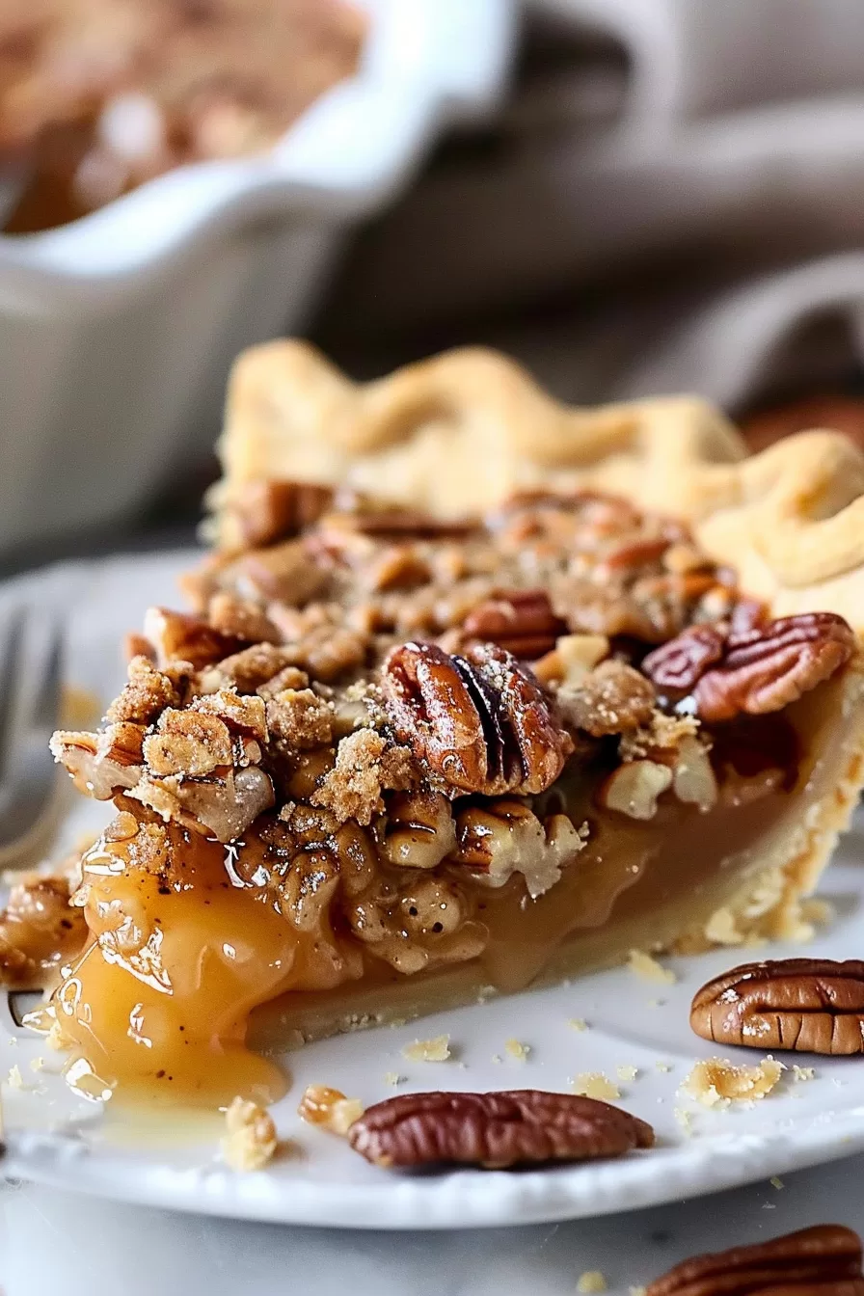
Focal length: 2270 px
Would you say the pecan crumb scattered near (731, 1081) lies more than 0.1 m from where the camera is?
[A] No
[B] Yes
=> B
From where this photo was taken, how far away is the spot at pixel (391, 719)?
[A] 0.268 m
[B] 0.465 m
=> A
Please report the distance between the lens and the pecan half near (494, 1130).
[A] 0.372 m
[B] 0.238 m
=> B
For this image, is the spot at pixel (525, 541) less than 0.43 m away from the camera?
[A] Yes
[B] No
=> A
